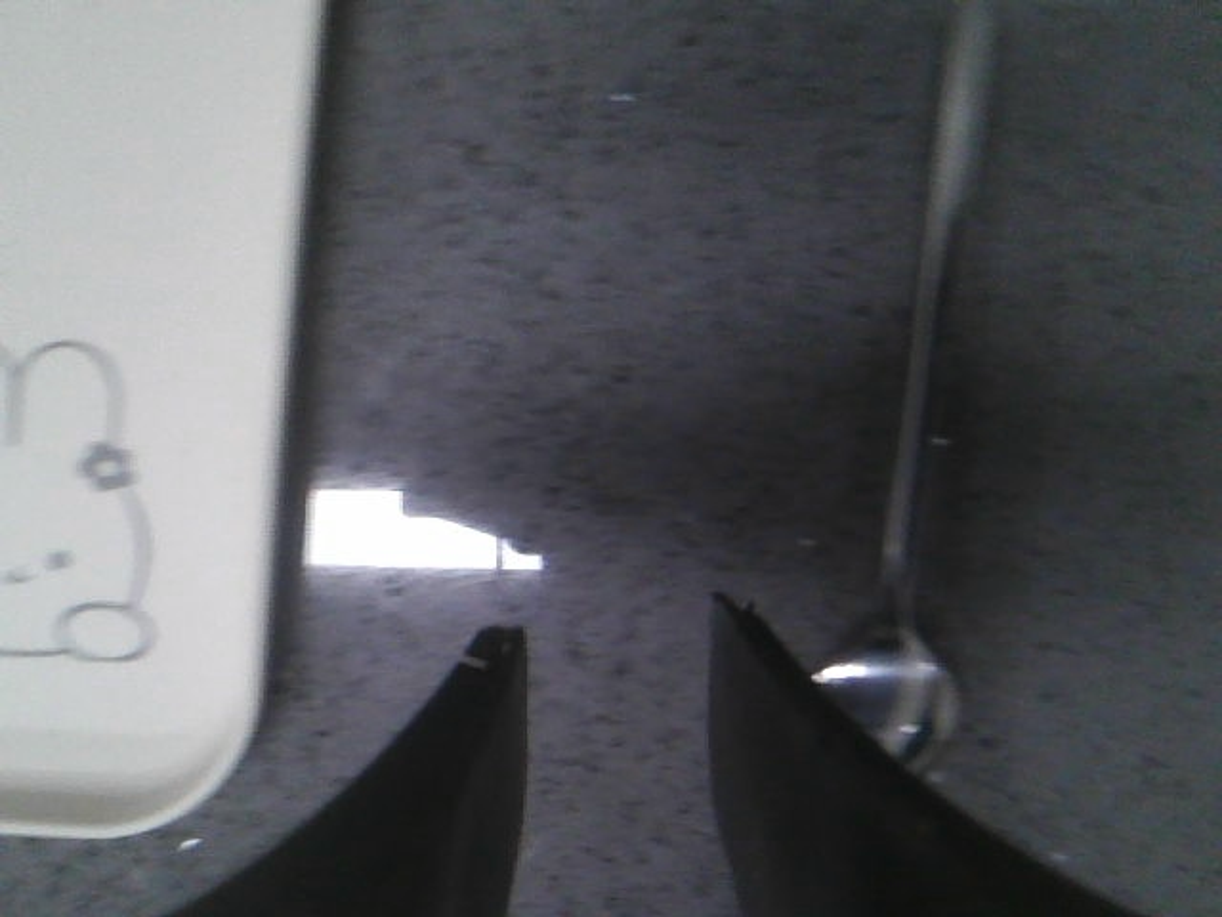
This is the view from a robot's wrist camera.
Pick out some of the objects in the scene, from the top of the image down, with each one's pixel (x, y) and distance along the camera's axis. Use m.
- white plastic tray: [153, 155], 0.208 m
- metal spoon: [890, 682], 0.225 m

